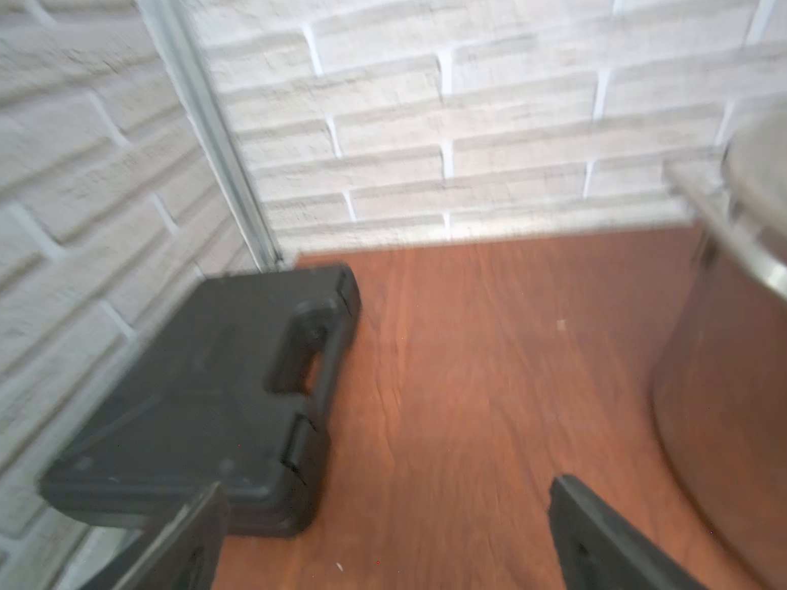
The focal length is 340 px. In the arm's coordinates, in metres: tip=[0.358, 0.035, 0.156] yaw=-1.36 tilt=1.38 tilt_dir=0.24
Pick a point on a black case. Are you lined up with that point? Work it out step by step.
Black case: at (206, 414)
Spot straight below the gripper: below the picture
Error right in the picture ~ -0.132 m
Error up in the picture ~ 0.086 m
Picture right, in the arm's axes = (cos(yaw), sin(yaw)) = (cos(-1.36), sin(-1.36)) = (0.209, -0.978)
Picture up, in the arm's axes = (-sin(yaw), cos(yaw)) = (0.978, 0.209)
Move = error right * picture right + error up * picture up = -0.132 * (0.209, -0.978) + 0.086 * (0.978, 0.209) = (0.057, 0.147) m
Goal = tip + move = (0.358, 0.035) + (0.057, 0.147) = (0.415, 0.182) m
Length of the move = sqrt(0.057**2 + 0.147**2) = 0.158 m
Lined up (within 0.02 m)? 0.158 >= 0.02, so no
